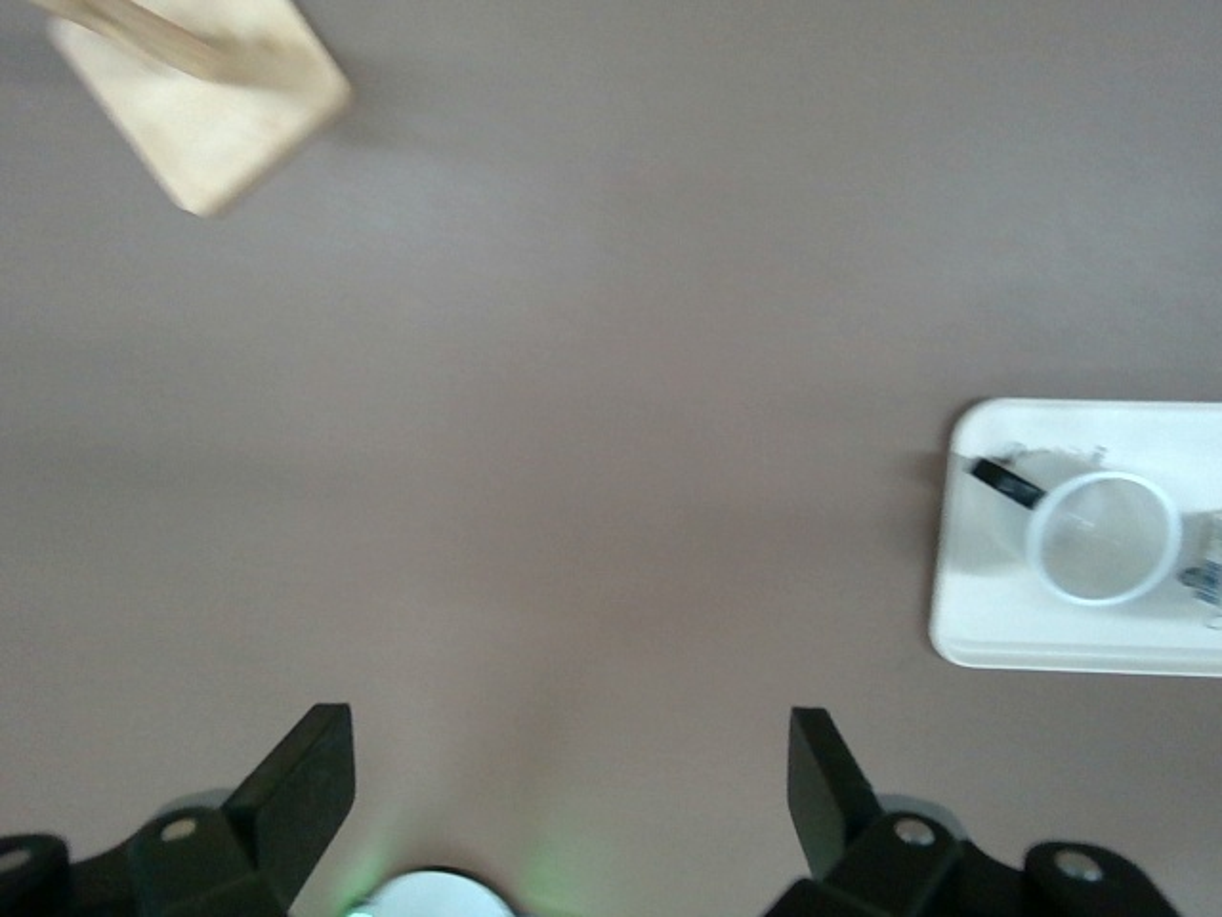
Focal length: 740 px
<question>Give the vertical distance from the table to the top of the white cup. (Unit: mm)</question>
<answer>92 millimetres.</answer>
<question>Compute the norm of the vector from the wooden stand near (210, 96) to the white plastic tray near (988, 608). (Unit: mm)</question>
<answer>718 millimetres.</answer>
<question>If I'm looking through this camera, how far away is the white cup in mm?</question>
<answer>576 millimetres.</answer>
